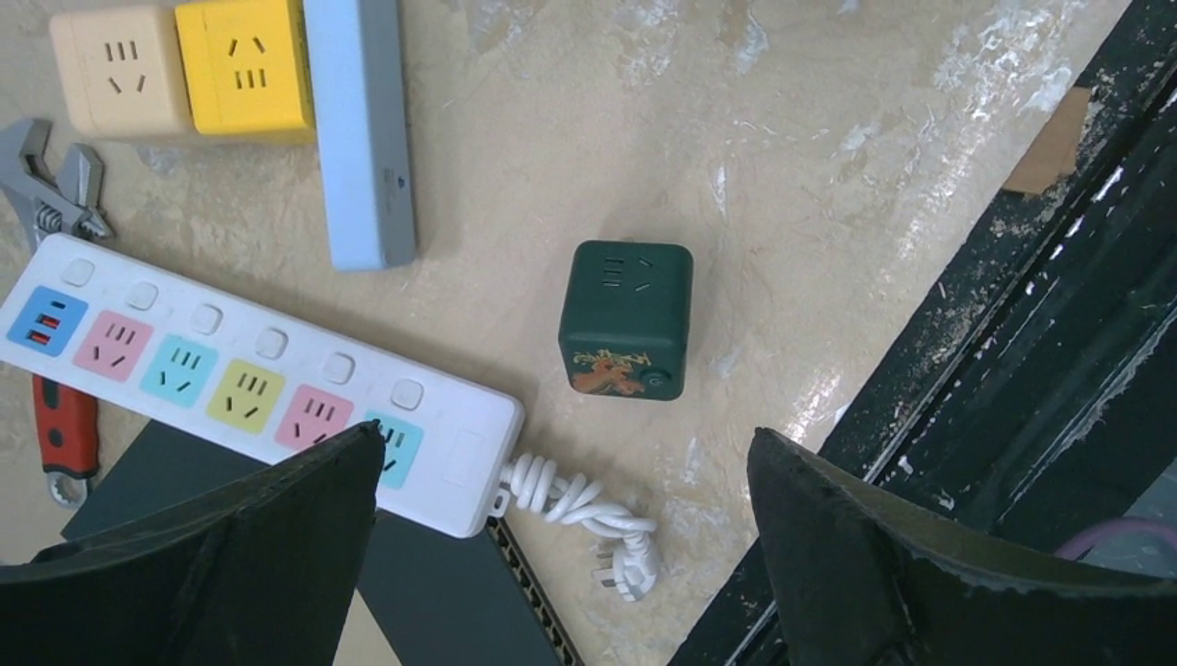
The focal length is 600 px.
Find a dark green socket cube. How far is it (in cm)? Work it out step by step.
Pixel: (626, 301)
Edges: (618, 395), (631, 243)
Apparent size = √((631 - 618)² + (395 - 243)²) = 153 px
Physical size ≈ 7.2 cm
Distance = focal length × physical size / apparent size = 600 × 7.2 / 153 = 28.2 cm
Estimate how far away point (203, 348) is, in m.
0.329
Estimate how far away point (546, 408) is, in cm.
34.9
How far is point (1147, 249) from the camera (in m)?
0.285
